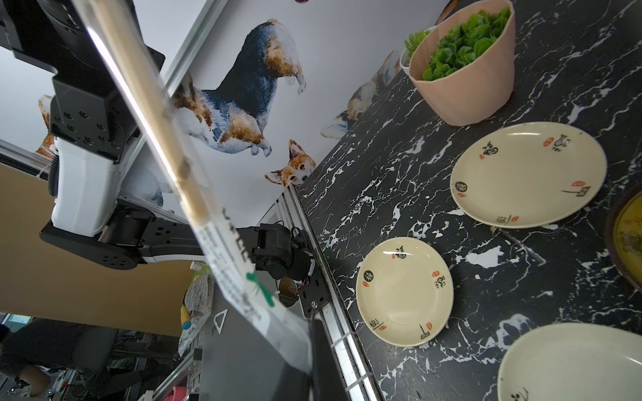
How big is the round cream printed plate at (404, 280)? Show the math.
Real size ≈ 14.8 cm
Opposite edges: (355, 292), (453, 292)
Apparent size = 453 − 355 = 98 px
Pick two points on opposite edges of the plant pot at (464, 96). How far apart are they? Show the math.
Real size ≈ 15.7 cm
Opposite edges: (446, 19), (505, 103)
Apparent size = √((505 − 446)² + (103 − 19)²) = 103 px
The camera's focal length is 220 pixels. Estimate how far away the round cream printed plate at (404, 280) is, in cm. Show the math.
Distance = focal length × real size / apparent size = 220 × 14.8 / 98 = 33.2 cm
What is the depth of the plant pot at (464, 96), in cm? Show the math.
Distance = focal length × real size / apparent size = 220 × 15.7 / 103 = 33.5 cm
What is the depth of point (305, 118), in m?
0.646
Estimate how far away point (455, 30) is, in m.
0.338
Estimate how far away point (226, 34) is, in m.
0.493
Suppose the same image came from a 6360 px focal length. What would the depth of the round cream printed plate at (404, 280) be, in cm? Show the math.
Distance = focal length × real size / apparent size = 6360 × 14.8 / 98 = 960.5 cm
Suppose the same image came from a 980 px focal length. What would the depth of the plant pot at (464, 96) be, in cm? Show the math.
Distance = focal length × real size / apparent size = 980 × 15.7 / 103 = 149.4 cm
